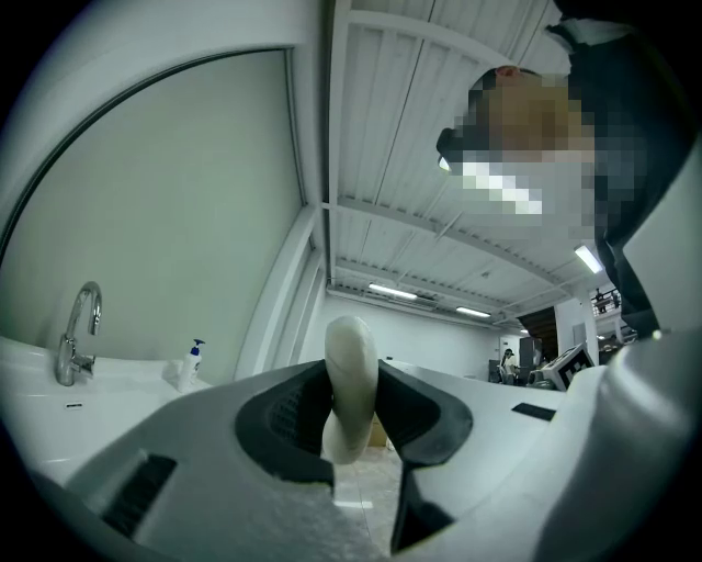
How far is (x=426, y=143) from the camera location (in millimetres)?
1287

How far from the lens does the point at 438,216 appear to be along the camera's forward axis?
2.105 meters

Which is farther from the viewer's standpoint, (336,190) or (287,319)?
(287,319)

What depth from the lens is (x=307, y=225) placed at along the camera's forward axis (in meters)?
1.880

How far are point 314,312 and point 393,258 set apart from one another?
215.1 centimetres

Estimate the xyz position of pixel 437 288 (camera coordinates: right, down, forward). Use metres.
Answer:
(2.163, 0.260, 3.823)

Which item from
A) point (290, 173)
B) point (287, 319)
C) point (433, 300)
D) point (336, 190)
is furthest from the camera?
point (433, 300)

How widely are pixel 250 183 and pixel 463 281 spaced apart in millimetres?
4232

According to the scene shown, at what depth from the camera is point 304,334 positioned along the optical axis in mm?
3278

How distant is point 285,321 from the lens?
2.437 metres

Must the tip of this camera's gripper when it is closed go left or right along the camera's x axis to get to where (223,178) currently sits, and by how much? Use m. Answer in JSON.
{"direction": "left", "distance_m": 0.676}

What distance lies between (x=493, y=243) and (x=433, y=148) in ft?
6.094

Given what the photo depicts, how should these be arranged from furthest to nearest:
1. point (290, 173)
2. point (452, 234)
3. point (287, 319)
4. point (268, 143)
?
1. point (287, 319)
2. point (452, 234)
3. point (290, 173)
4. point (268, 143)

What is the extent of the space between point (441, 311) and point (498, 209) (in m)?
4.026

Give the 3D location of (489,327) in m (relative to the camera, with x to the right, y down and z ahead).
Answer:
(5.004, 1.793, 4.754)

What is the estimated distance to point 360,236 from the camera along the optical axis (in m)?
2.935

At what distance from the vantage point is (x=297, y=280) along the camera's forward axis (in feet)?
8.724

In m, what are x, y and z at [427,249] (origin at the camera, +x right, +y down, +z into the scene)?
(1.393, -0.505, 2.802)

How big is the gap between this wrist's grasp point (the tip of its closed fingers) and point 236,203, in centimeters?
113.3

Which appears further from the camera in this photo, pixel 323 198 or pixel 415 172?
pixel 323 198

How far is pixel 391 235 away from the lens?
2.704m

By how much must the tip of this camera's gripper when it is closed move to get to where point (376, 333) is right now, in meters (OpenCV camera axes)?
(0.845, 1.713, 4.957)

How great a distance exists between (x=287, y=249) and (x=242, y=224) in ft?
2.432

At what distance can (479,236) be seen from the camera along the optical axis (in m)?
2.145

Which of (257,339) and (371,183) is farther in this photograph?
(371,183)

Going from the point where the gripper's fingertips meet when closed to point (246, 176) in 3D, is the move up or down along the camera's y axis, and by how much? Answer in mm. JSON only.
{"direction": "up", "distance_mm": 689}

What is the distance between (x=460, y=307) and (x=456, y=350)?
6.453ft
